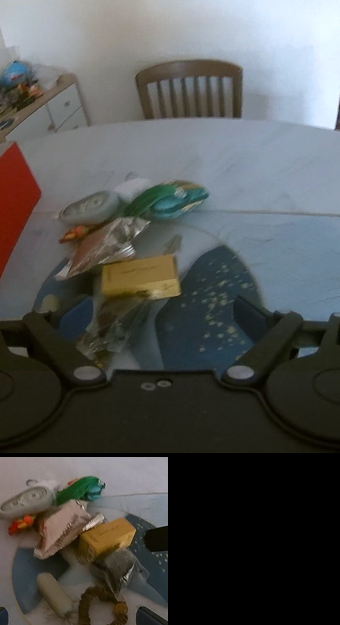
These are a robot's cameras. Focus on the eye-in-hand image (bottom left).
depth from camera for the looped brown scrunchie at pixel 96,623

~19.5 cm

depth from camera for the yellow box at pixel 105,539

~22.8 cm

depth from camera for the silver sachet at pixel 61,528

~22.9 cm

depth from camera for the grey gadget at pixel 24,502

~26.1 cm

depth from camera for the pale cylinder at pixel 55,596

~18.8 cm

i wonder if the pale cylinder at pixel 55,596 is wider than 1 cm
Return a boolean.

true

